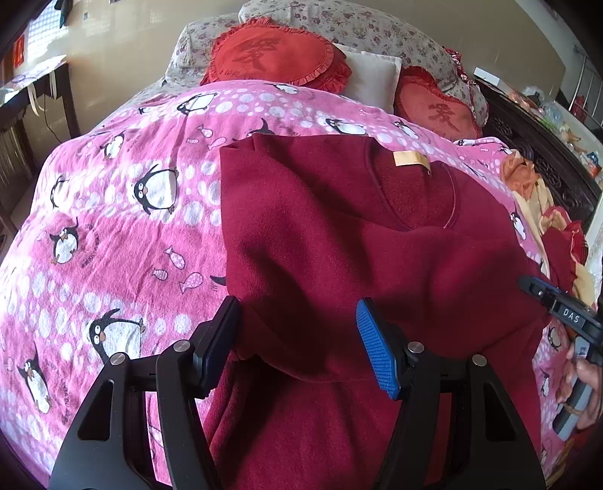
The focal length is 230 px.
Is it the spot at pixel (x=492, y=290) or the white pillow @ (x=373, y=75) that's farther from the camera?
Answer:
Between the spot at pixel (x=492, y=290) and the white pillow @ (x=373, y=75), the object deeper in the scene is the white pillow @ (x=373, y=75).
Which has more distance from the camera: the spot at pixel (x=397, y=288) or the spot at pixel (x=284, y=386)?
Answer:
As for the spot at pixel (x=284, y=386) and the spot at pixel (x=397, y=288), the farther away is the spot at pixel (x=397, y=288).
Depth to the spot at pixel (x=142, y=246), please.
Answer:
The depth of the spot at pixel (x=142, y=246) is 16.6 centimetres.
The spot at pixel (x=243, y=288) or the spot at pixel (x=163, y=119): which one is farther away from the camera?
Answer:
From the camera's viewpoint, the farther of the spot at pixel (x=243, y=288) and the spot at pixel (x=163, y=119) is the spot at pixel (x=163, y=119).
Which one is farther, camera-wise: the spot at pixel (x=470, y=187) or the pink penguin blanket @ (x=113, y=226)?
Answer:
From the camera's viewpoint, the farther of the spot at pixel (x=470, y=187) and the pink penguin blanket @ (x=113, y=226) is the spot at pixel (x=470, y=187).
Please report the distance between the lens and the dark red fleece sweater @ (x=320, y=226).
Answer:
The z-distance from the camera to the dark red fleece sweater @ (x=320, y=226) is 14.4 centimetres.
